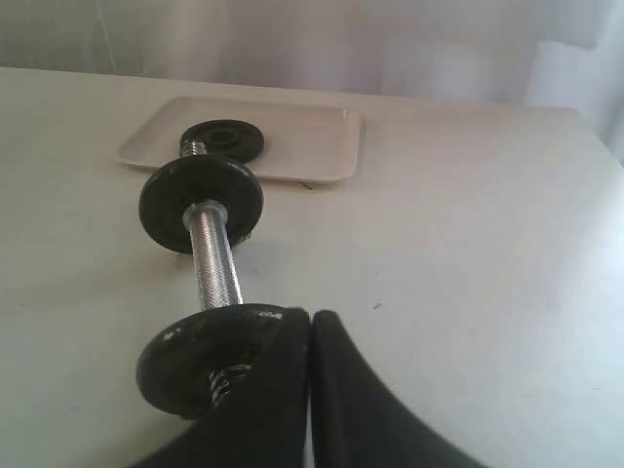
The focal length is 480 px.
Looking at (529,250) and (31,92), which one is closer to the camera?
(529,250)

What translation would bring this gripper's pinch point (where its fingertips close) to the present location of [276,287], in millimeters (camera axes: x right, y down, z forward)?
(-25, 25, 239)

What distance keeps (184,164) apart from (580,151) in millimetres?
449

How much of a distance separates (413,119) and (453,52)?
132 millimetres

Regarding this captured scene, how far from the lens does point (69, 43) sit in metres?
0.760

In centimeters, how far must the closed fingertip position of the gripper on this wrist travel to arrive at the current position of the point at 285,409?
4.7

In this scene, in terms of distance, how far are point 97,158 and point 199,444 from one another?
1.708 ft

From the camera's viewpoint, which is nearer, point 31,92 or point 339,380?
point 339,380

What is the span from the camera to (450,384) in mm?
290

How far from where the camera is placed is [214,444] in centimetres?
6.3

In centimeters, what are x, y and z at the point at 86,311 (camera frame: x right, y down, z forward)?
(-15.7, 7.0, 33.9)

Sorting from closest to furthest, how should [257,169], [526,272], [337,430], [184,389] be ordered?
[337,430], [184,389], [526,272], [257,169]

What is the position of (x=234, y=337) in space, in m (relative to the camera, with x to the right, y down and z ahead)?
(-0.033, 0.054, 0.207)

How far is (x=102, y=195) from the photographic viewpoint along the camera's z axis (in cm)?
46.6

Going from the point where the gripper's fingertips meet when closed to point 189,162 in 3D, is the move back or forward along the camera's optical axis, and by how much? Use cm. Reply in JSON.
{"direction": "forward", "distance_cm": 18.3}

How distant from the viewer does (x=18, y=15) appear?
0.748 meters

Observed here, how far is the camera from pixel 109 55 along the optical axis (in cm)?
76.1

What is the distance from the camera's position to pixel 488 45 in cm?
65.4

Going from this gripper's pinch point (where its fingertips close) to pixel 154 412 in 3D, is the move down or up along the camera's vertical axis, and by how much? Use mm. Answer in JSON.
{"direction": "down", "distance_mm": 82}

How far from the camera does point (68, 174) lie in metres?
0.500

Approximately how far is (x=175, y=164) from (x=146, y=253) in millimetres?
118

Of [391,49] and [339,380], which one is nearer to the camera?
[339,380]

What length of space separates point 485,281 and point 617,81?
0.458 meters

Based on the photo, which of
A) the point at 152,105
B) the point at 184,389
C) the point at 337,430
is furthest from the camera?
the point at 152,105

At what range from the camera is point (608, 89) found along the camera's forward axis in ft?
2.153

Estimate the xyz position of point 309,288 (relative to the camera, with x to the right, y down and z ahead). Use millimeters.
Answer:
(-1, 58, 359)

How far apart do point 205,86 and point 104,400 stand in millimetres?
530
